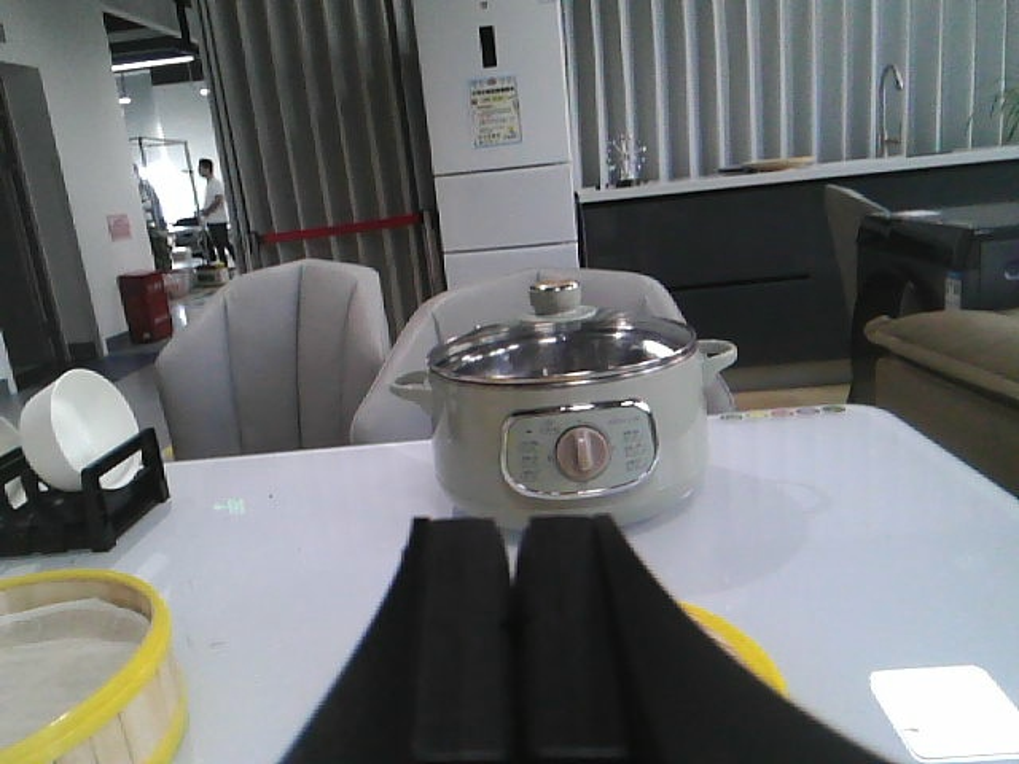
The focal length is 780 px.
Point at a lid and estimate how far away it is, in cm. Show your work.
Position in the image: (483, 354)
Opposite edges: (434, 348), (695, 333)
Apparent size = √((695 − 434)² + (348 − 333)²) = 261 px
Real size ≈ 23.1 cm
Depth = focal length × real size ÷ apparent size = 780 × 23.1 ÷ 261 = 69.0 cm
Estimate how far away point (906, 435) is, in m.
0.80
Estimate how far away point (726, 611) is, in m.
0.53
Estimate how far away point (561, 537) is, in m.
0.11
